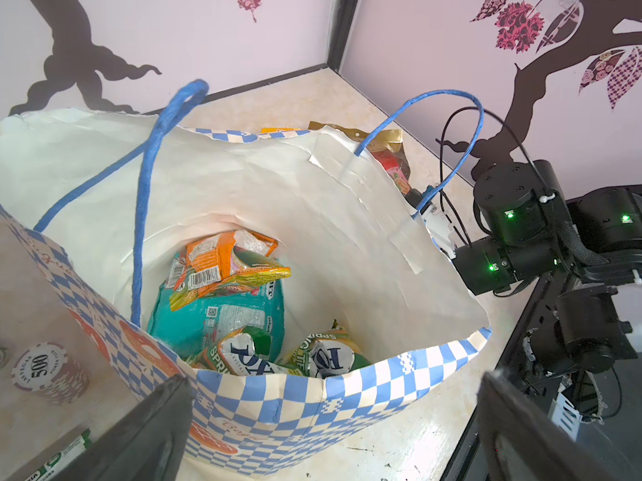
I want the depth gap: how far behind point 427,289 is the crinkly orange packet at 220,261?
1) 28.7 centimetres
2) 14.4 centimetres
3) 57.2 centimetres
4) 7.2 centimetres

4)

Please verify whether the lens is less than 60 centimetres from point 16,260.
1) No
2) Yes

2)

What is the true 3D distance from the crinkly orange packet at 220,261 to point 550,335?
1) 432.7 centimetres
2) 48.1 centimetres
3) 208.1 centimetres
4) 100.1 centimetres

2)

How far back from the lens is point 550,335?
1) 45.8 centimetres
2) 100.5 centimetres

1)

Please tell me the depth of point 28,182 as seen from the camera.
1) 10.5 centimetres
2) 5.9 centimetres
3) 18.9 centimetres

3)

I'm wondering how far point 457,317 is from point 427,289.
1) 17.8 centimetres
2) 39.0 centimetres
3) 8.1 centimetres
4) 3.7 centimetres

4)

How far is point 265,291 from me, looking through this camera?
1) 18.8 centimetres
2) 8.6 centimetres
3) 41.4 centimetres

3)

